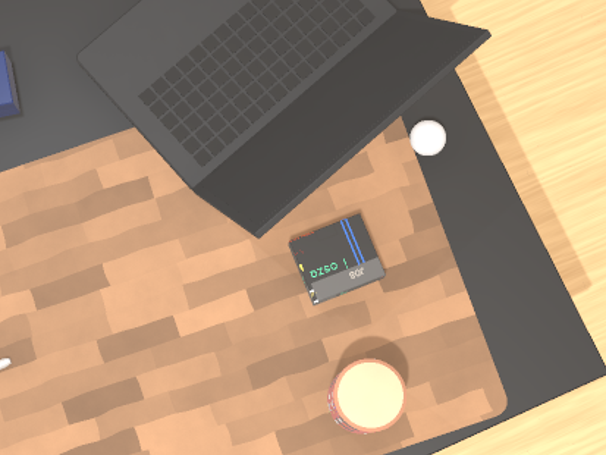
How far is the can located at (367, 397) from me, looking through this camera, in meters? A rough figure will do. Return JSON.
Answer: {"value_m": 1.3}
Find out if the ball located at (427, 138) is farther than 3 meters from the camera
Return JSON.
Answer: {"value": false}
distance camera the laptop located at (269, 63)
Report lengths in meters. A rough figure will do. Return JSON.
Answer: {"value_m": 1.5}
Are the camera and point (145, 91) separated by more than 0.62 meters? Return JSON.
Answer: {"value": true}
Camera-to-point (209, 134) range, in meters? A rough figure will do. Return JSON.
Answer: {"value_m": 1.5}
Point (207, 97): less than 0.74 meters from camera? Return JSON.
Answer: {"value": false}
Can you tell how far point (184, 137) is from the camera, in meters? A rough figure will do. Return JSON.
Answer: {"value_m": 1.5}
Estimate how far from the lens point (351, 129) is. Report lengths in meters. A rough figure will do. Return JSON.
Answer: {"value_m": 1.3}
